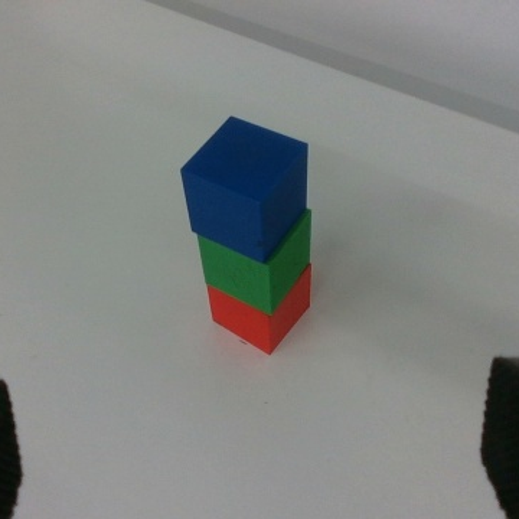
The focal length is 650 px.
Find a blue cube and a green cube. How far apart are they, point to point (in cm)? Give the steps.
Blue cube: at (245, 172), depth ≈ 34.8 cm
Green cube: at (254, 281), depth ≈ 39.1 cm
Gap in the image plane ≈ 6.0 cm
Depth gap = 39.1 - 34.8 = 4.3 cm
Total distance = √(gap in the image plane² + depth gap²) = √(6.0² + 4.3²) = 7.4 cm
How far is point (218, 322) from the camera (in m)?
0.463
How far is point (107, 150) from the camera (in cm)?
59.1
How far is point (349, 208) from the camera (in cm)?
52.8
